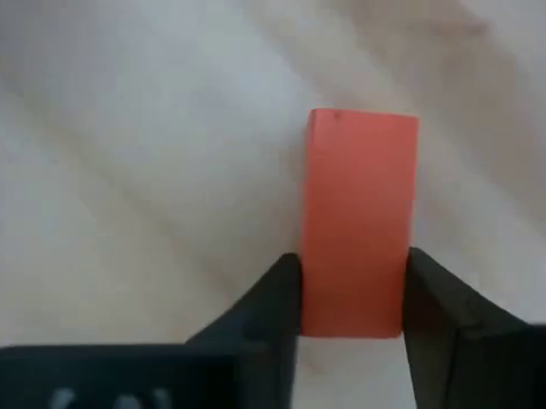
Guess how far the point at (365, 164) is from the lens. (in cm) Roughly is fine.
9 cm
Find the distance between the point at (437, 181) and the camera. (in cm) Roughly is fine.
10 cm
What is the distance between the camera and the point at (170, 225), in cm? Roughly is fine.
10 cm
Give me the range from the camera to the point at (150, 82). (in cm) Roughly is fine.
10 cm
Compute the depth of the point at (147, 56) in camera coordinates. (in cm) Roughly is fine.
10 cm
